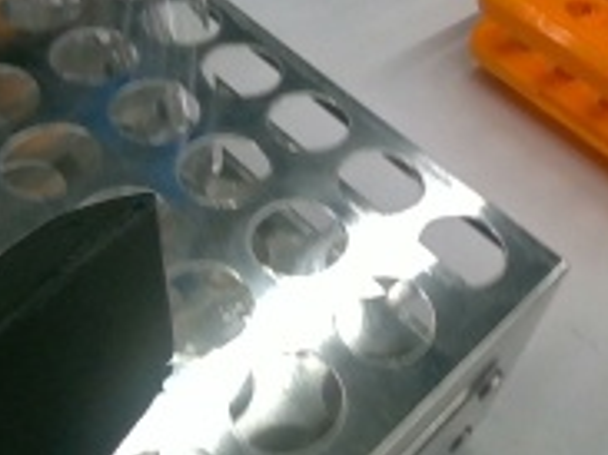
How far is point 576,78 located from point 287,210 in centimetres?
13.8

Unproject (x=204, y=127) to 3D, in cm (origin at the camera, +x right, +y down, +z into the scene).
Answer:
(-2.1, -2.2, 16.4)

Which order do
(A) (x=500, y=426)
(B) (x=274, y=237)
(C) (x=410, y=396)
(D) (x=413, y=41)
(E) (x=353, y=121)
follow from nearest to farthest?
(C) (x=410, y=396), (B) (x=274, y=237), (E) (x=353, y=121), (A) (x=500, y=426), (D) (x=413, y=41)

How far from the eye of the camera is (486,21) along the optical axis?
275mm

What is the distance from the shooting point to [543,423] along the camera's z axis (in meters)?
0.20

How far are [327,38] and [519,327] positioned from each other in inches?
7.36

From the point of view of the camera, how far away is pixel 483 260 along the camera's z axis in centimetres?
15.0

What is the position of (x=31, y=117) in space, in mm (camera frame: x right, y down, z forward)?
(-55, -23, 162)

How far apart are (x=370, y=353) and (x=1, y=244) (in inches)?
2.70

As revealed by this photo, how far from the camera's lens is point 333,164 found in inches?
6.27

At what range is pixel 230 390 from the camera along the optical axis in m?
0.13

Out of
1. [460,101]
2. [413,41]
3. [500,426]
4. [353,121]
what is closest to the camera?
[353,121]

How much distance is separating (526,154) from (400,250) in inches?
5.54

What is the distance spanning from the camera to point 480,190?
0.25 m

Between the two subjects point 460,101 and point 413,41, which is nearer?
point 460,101

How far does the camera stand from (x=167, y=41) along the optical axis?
181 mm

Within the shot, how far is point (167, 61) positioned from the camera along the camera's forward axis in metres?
0.18

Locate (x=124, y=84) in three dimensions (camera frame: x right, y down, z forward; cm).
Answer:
(-3.9, -3.2, 17.1)

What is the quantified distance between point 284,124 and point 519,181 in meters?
0.12

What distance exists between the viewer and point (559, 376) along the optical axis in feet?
0.69

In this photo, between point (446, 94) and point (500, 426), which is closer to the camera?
point (500, 426)

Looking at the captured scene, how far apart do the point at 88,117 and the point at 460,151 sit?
0.14m

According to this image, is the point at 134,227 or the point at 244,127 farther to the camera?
the point at 244,127
